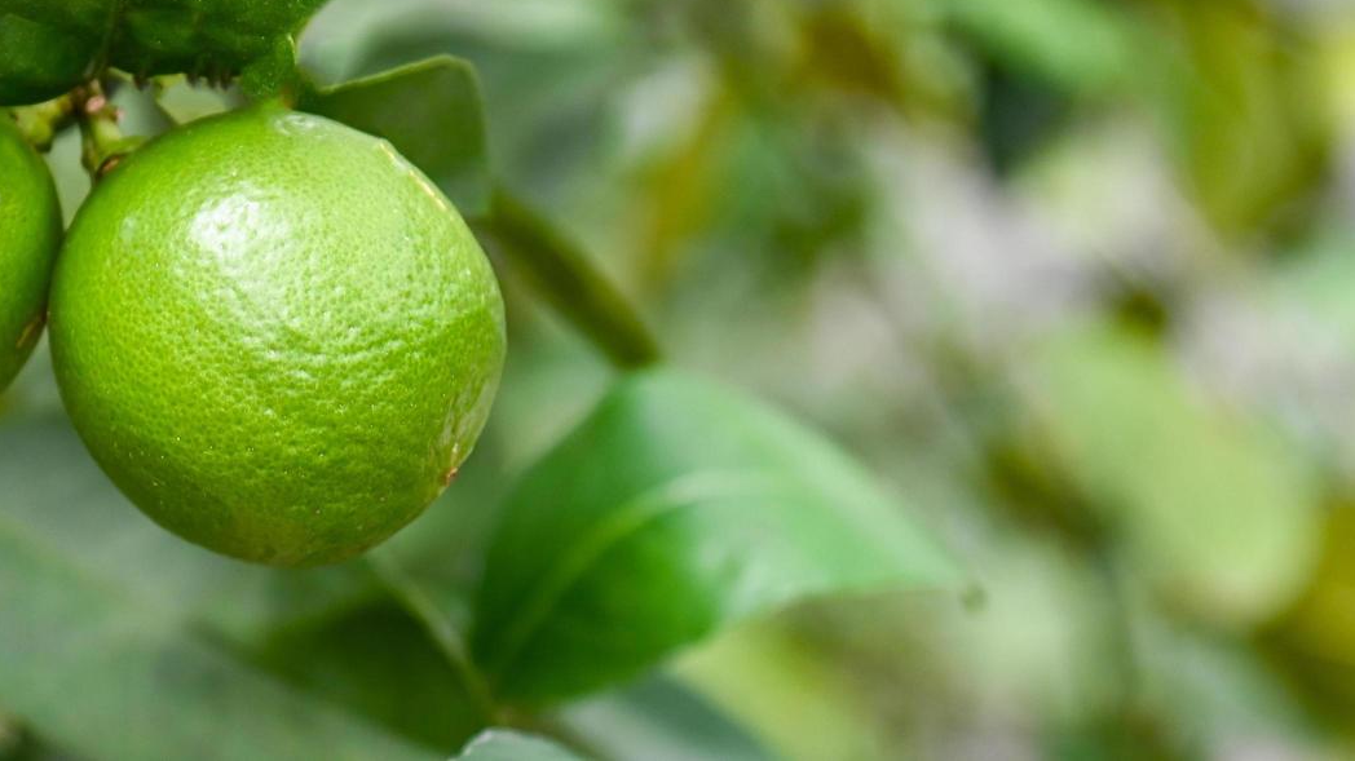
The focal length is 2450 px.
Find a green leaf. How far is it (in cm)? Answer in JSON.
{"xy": [679, 536], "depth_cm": 34.3}
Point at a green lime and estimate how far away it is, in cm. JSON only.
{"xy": [278, 336], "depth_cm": 24.5}
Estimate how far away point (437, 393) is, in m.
0.250
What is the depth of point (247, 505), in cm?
24.4
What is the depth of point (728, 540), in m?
0.341
